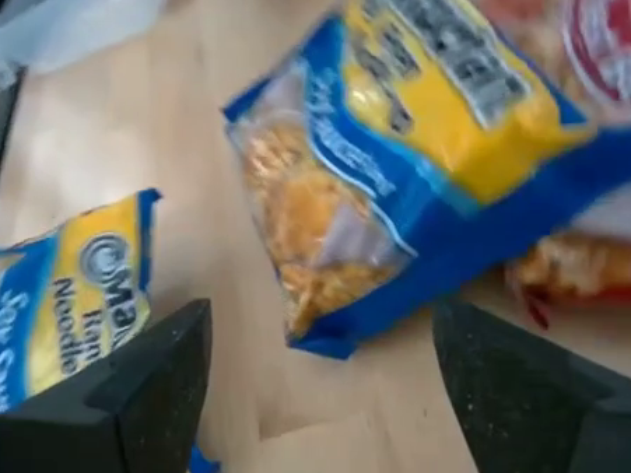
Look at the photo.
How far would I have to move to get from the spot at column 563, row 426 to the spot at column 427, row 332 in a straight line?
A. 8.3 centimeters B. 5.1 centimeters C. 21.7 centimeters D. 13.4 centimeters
A

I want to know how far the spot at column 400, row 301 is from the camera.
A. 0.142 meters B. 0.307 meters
A

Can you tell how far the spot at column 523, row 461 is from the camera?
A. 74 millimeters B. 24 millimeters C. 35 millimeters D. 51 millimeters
A

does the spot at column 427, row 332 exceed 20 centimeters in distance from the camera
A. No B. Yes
A

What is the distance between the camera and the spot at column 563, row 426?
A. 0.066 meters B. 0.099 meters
A

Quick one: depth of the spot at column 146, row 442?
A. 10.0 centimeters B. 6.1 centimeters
B

